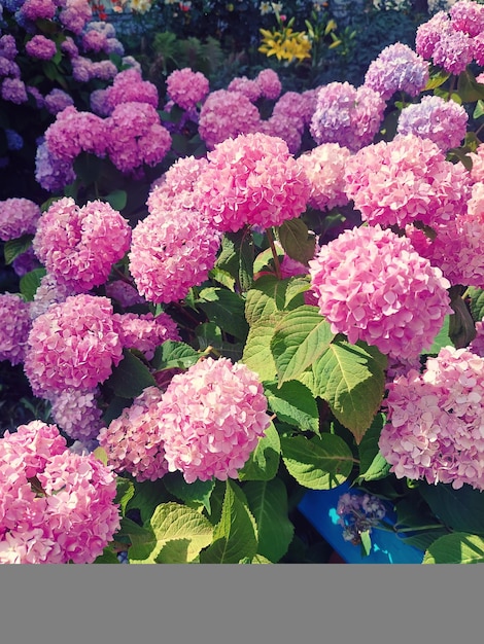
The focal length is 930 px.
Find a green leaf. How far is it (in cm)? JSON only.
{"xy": [351, 383], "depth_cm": 107.7}
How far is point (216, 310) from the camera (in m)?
1.348
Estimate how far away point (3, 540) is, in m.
0.949
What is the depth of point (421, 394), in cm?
108.5
